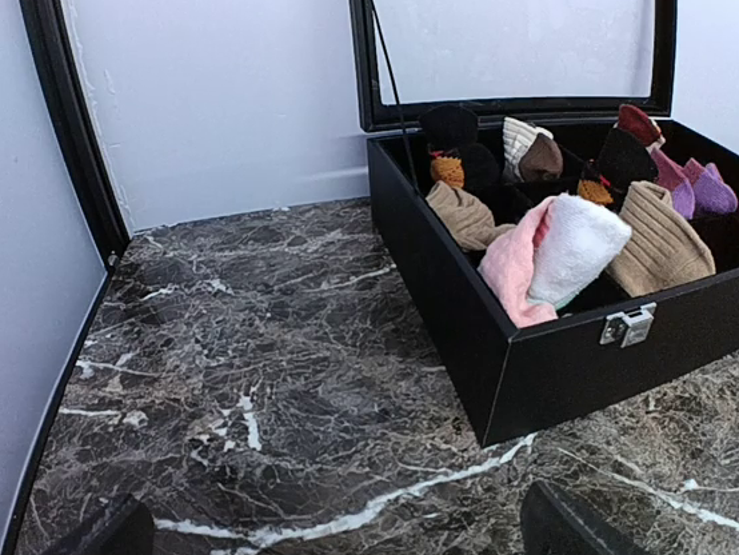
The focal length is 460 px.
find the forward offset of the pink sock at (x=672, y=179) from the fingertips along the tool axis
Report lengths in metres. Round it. 0.21m
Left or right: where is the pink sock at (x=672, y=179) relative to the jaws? right
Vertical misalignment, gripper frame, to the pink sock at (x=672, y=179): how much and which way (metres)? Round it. up 0.04m
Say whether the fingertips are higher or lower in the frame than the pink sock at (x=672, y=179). lower
